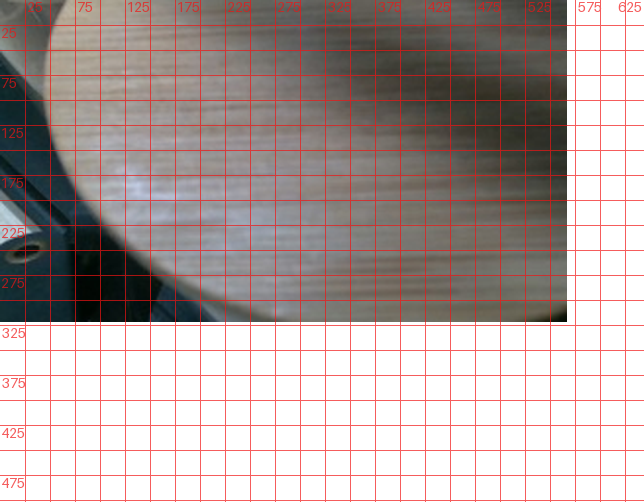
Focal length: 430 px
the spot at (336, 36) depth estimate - 66 mm
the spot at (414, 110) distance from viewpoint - 61 mm
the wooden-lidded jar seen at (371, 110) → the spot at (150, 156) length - 32 mm
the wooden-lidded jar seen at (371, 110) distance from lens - 61 mm
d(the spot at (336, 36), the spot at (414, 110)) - 17 mm
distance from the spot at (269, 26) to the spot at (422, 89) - 25 mm
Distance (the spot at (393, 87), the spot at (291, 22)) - 19 mm
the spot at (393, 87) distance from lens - 62 mm
